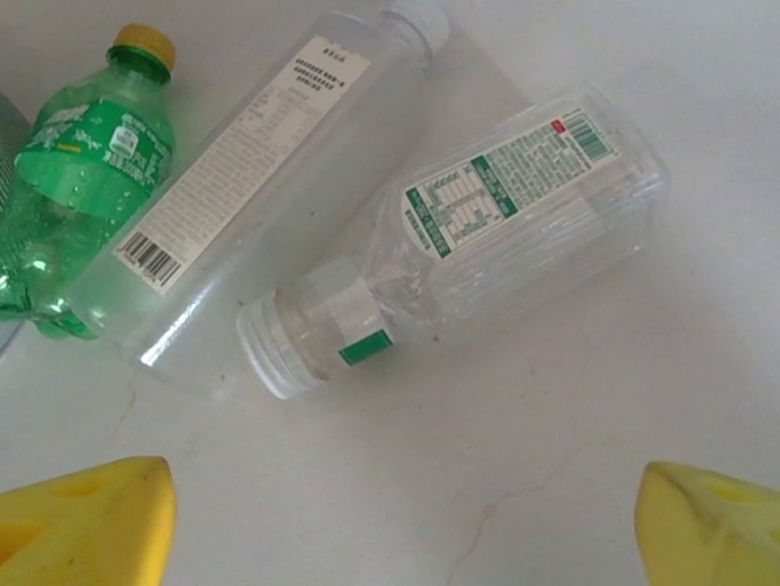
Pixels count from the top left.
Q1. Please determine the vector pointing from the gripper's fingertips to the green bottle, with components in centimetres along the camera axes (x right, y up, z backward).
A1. [-13.4, 8.3, -17.3]

